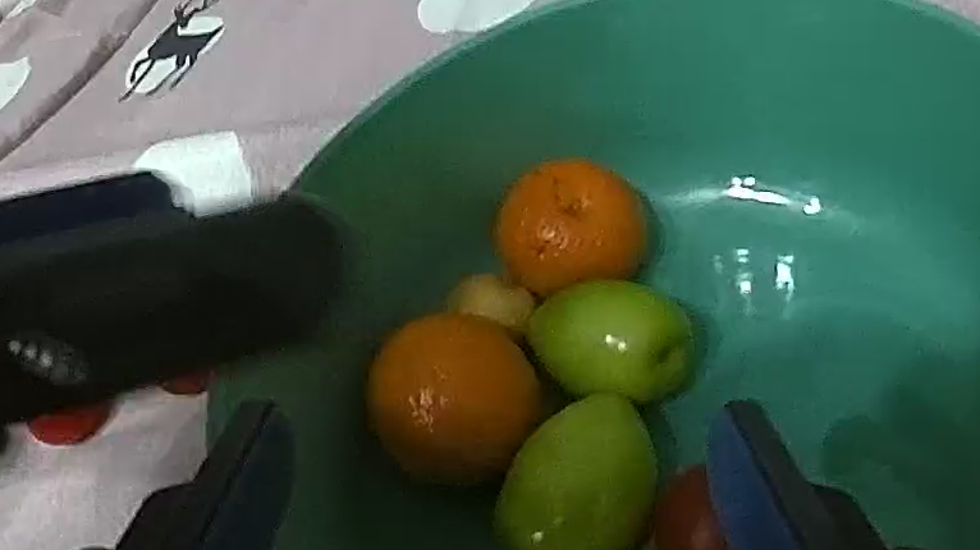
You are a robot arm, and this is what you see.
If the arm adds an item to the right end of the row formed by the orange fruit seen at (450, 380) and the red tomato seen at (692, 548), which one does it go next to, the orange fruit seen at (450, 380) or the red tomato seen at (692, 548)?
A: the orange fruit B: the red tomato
B
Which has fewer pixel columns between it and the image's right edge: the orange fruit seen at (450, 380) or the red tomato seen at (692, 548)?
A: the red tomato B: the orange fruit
A
